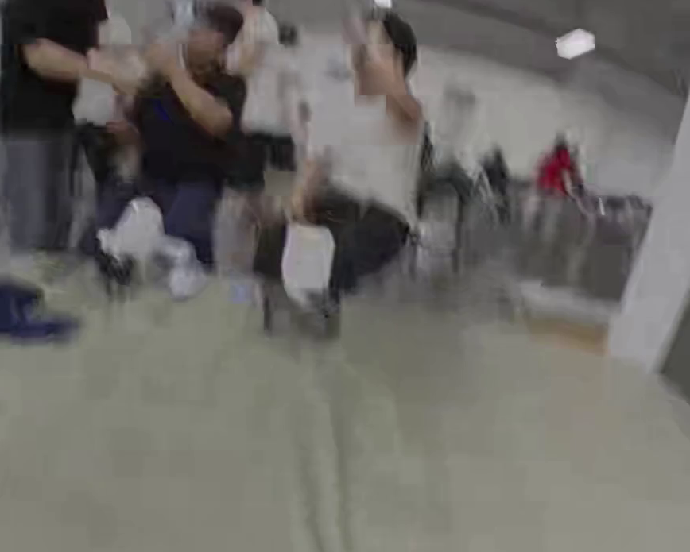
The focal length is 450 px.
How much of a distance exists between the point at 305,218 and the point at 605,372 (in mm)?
1024

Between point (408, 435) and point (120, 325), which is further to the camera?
point (120, 325)

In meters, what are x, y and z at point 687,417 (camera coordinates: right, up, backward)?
(0.874, -0.309, -0.889)

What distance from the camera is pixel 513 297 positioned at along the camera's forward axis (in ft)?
10.882

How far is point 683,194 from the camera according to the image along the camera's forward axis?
1278 millimetres

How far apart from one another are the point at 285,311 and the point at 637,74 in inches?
367.77

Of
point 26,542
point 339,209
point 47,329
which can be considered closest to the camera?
point 26,542

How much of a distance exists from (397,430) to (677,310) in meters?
1.109

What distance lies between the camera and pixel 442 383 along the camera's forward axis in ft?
2.691

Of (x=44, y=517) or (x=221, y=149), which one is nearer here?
(x=44, y=517)

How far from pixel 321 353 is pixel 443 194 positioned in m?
2.446

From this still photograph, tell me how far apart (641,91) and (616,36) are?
117.1 cm

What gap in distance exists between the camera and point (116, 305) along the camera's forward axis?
0.919m

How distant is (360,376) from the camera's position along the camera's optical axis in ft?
2.589

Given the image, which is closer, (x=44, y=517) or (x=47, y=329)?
(x=44, y=517)

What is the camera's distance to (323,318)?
1009 mm

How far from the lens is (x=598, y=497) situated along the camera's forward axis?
0.557 m

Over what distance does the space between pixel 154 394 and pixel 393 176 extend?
1040 mm

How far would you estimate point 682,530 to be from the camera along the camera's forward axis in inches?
19.43

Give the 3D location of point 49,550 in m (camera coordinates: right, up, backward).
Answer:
(-0.322, -0.256, -0.347)

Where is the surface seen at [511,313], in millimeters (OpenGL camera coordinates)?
(1148, -227, -2992)

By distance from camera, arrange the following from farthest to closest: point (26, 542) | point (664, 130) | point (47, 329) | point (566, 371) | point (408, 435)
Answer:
point (664, 130)
point (566, 371)
point (47, 329)
point (408, 435)
point (26, 542)

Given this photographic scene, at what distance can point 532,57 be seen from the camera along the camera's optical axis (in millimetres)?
7492
